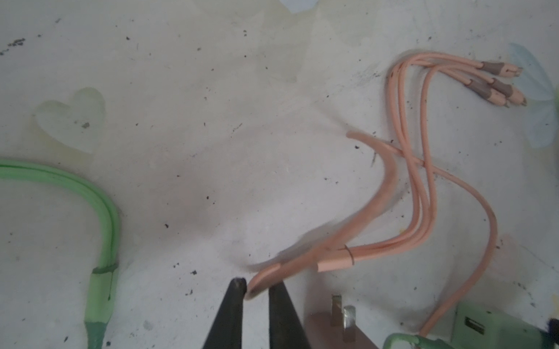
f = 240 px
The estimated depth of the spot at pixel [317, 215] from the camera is 159 millimetres.
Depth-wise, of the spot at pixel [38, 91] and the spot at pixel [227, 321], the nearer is the spot at pixel [227, 321].
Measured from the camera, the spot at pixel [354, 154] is 168 millimetres away.
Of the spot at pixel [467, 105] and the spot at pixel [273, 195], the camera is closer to the spot at pixel [273, 195].
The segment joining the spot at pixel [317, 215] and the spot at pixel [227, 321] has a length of 95 millimetres.
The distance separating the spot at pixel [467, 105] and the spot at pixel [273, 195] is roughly 167 millimetres.
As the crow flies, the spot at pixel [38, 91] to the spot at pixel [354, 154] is 186 millimetres.
